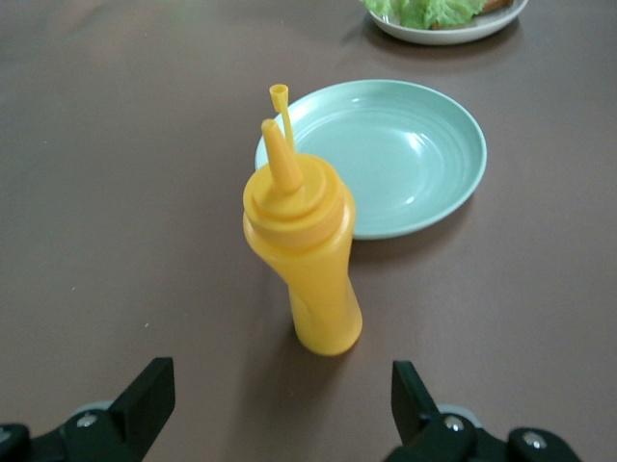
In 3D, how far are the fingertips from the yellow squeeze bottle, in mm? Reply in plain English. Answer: Approximately 69 mm.
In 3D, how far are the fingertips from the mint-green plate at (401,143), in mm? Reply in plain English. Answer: Approximately 256 mm.
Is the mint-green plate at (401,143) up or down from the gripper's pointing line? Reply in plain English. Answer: You'd move up.
